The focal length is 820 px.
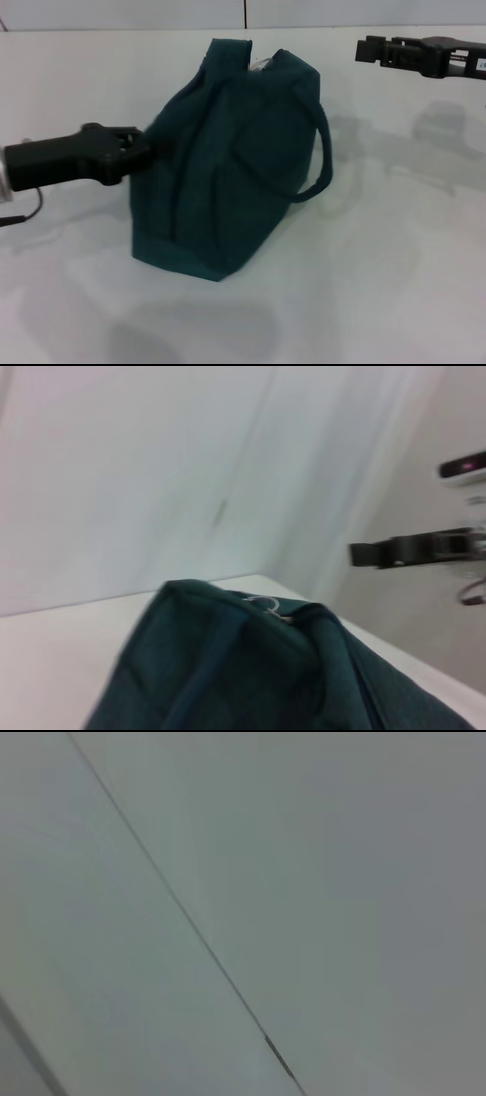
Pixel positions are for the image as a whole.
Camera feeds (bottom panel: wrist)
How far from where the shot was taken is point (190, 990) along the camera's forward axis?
79.5 cm

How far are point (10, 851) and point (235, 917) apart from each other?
38.5cm

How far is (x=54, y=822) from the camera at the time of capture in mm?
807

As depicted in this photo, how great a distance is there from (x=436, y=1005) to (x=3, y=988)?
0.99 meters

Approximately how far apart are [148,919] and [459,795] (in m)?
0.39

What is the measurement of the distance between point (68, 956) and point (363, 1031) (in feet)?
1.57

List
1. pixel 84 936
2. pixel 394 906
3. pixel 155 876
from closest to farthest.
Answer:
pixel 394 906 < pixel 155 876 < pixel 84 936

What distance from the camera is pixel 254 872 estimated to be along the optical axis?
0.61 metres

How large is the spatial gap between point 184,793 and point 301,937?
0.14 metres

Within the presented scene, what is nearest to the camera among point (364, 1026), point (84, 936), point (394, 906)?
point (394, 906)

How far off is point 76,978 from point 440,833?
2.124ft

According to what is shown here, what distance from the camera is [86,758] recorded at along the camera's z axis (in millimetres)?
700

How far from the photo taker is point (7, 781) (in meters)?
0.84

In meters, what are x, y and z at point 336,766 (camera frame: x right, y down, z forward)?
(0.054, -0.087, 0.500)

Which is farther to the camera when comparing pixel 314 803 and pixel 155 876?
pixel 155 876

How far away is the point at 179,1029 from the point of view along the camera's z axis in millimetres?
864

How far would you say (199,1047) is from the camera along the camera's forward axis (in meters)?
0.85

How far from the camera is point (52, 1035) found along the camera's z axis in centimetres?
128.2

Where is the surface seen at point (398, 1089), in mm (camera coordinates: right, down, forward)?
(118, 134, 632)

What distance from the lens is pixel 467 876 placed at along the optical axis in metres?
0.47

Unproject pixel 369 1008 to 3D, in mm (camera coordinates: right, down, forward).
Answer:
(92, 69, 601)

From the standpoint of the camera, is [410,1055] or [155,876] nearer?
[410,1055]

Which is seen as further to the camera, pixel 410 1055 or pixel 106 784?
pixel 106 784
